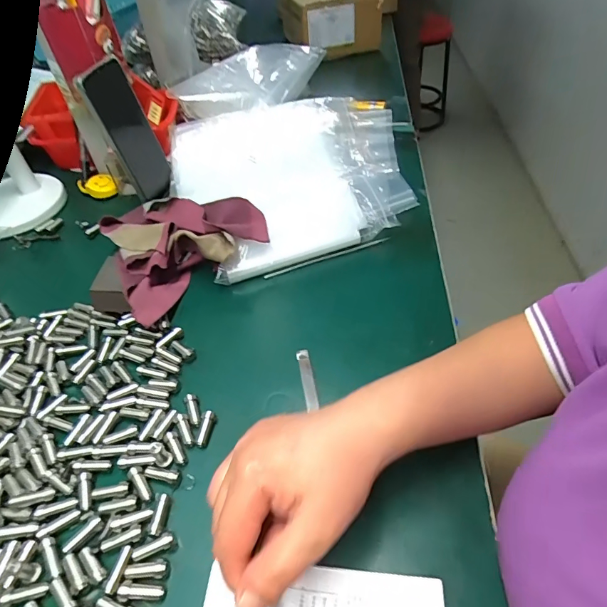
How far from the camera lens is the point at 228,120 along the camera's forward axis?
2.163 feet

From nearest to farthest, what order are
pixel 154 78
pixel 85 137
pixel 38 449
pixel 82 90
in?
pixel 38 449 → pixel 82 90 → pixel 85 137 → pixel 154 78

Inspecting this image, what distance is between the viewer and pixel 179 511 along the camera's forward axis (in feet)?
0.97

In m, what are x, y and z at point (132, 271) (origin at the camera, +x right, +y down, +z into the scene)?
(-0.170, -0.032, 0.418)

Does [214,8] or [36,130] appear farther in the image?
[214,8]

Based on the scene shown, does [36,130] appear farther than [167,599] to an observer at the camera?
Yes

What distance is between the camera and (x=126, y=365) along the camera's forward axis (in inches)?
15.11

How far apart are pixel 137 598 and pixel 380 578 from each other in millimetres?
149

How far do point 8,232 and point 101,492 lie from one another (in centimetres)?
40.7

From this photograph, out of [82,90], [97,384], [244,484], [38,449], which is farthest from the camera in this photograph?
[82,90]

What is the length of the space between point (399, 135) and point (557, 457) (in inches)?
21.72

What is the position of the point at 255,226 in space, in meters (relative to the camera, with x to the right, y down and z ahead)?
(-0.053, -0.085, 0.459)

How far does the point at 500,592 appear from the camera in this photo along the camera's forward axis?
0.804ft

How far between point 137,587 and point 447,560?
0.632 ft

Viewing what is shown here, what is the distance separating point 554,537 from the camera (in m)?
0.21

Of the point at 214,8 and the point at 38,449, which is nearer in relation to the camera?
the point at 38,449

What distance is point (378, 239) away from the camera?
0.47 m

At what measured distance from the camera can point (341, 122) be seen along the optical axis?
0.67 meters

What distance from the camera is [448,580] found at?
0.823ft

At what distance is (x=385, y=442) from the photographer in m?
0.24

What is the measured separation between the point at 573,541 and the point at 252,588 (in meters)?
0.16

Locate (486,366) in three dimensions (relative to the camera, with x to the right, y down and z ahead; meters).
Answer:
(0.128, 0.044, 0.293)

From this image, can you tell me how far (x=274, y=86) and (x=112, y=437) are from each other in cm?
59.8
